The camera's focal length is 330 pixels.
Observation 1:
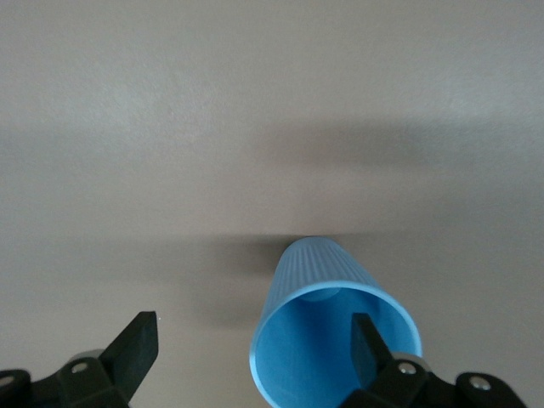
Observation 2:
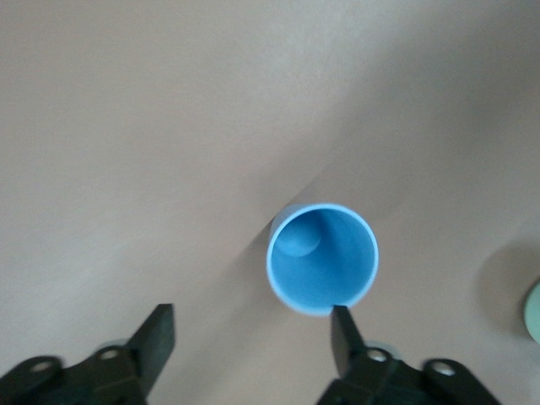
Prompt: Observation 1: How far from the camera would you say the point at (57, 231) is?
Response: 0.258 meters

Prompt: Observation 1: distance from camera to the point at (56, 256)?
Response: 0.263 meters

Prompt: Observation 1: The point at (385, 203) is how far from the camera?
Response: 0.251 meters

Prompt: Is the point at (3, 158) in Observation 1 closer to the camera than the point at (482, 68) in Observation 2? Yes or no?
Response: Yes

